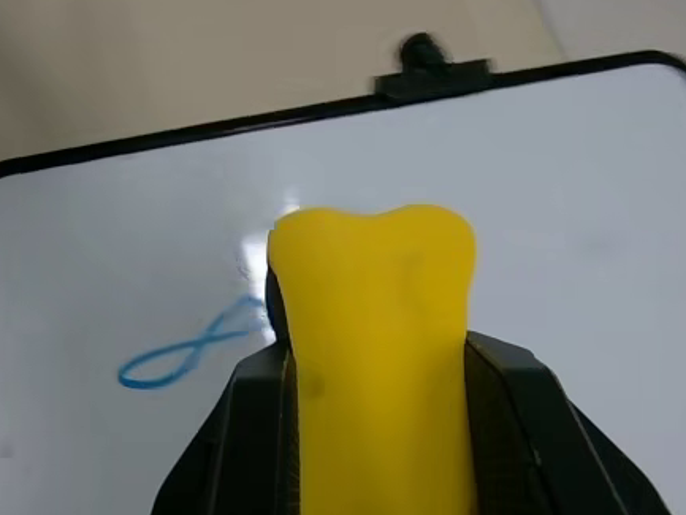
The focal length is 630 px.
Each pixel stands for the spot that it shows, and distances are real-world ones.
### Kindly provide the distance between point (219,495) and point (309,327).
3.7 cm

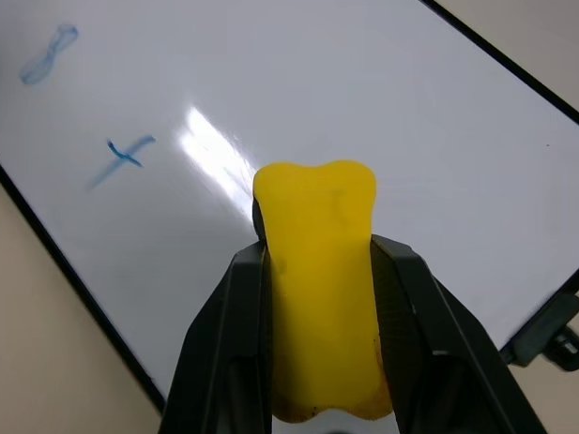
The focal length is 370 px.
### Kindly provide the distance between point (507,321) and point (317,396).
8.5 cm

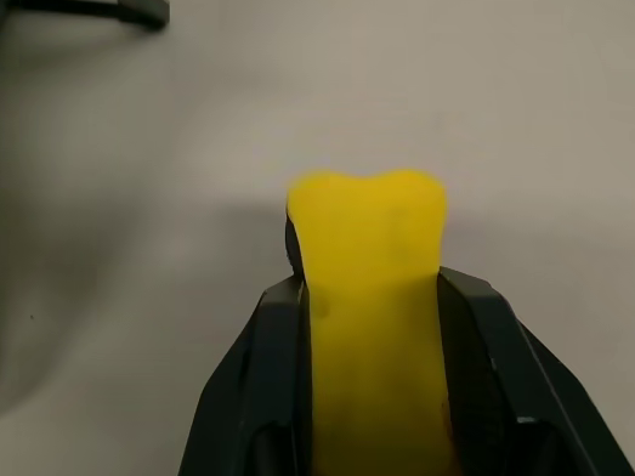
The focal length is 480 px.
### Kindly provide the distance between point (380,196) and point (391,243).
1.2 cm

